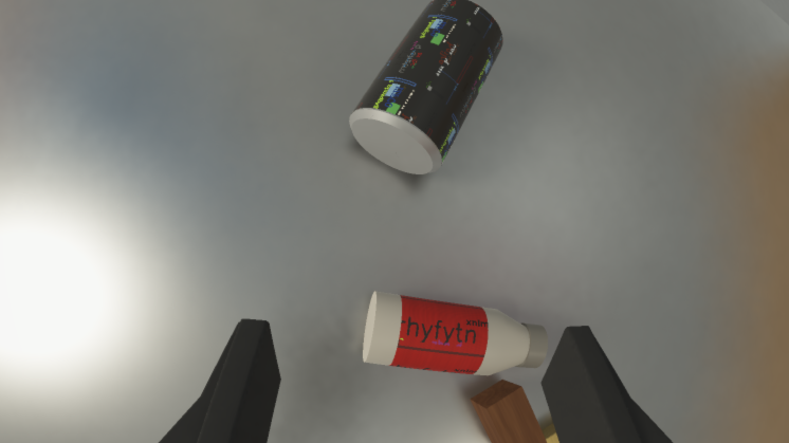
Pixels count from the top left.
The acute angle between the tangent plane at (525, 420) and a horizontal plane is 0 deg.
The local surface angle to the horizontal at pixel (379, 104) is 33 deg.
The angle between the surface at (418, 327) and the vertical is 79 deg.
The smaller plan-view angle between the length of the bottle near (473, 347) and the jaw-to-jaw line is 7 deg.
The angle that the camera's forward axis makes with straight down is 15 deg.
